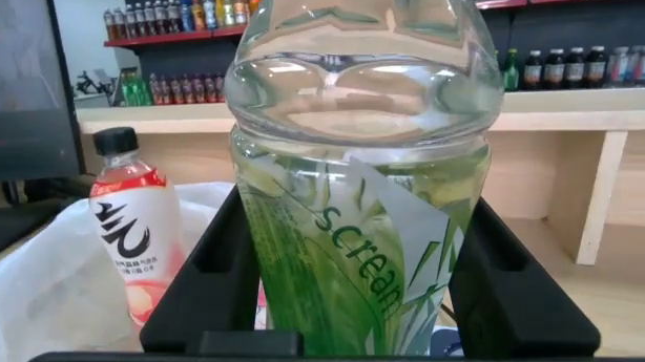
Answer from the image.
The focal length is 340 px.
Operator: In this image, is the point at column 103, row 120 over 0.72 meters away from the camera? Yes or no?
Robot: No.
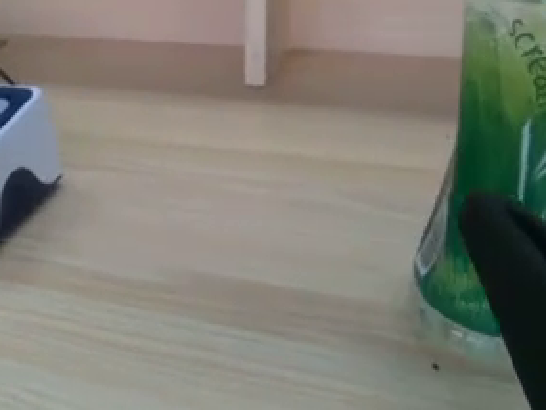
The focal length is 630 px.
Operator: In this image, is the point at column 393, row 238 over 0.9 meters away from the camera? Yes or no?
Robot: No.
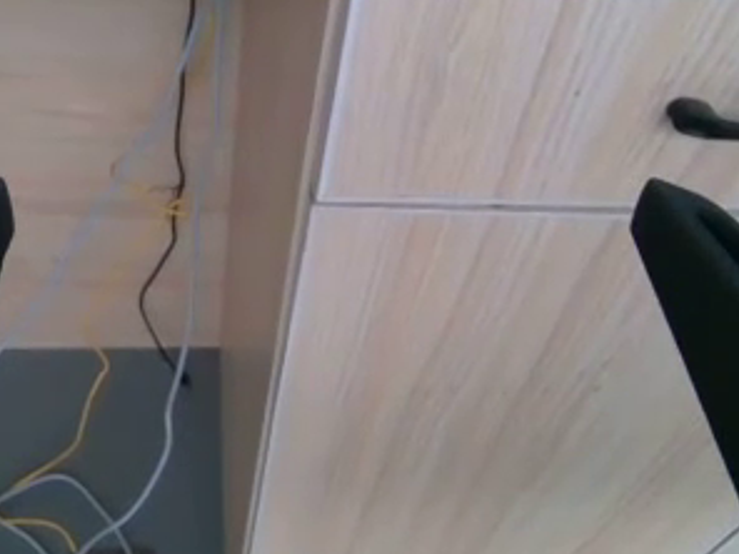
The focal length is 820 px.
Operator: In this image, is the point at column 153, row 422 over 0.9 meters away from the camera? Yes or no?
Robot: Yes.
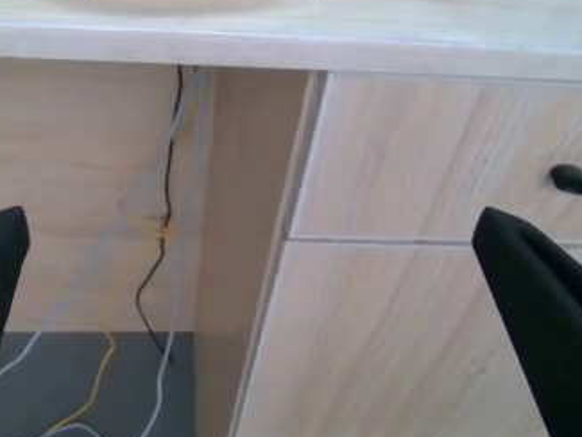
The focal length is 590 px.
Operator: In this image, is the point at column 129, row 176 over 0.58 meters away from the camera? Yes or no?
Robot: Yes.
